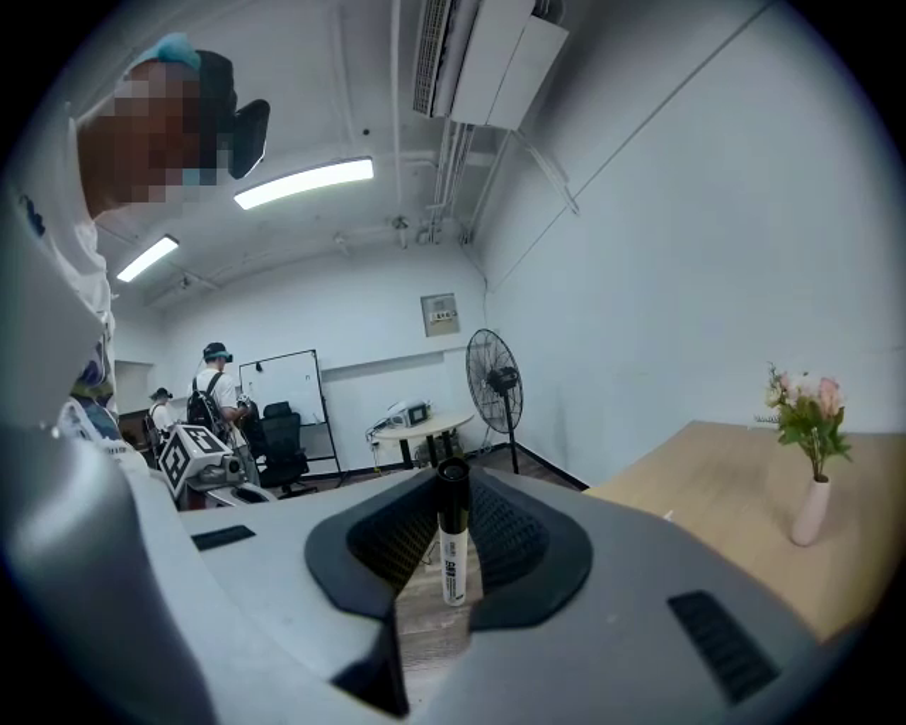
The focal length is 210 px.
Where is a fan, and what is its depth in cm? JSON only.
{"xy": [496, 384], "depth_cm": 154.1}
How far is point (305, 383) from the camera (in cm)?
227.8
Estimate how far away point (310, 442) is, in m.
2.269
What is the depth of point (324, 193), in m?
1.805
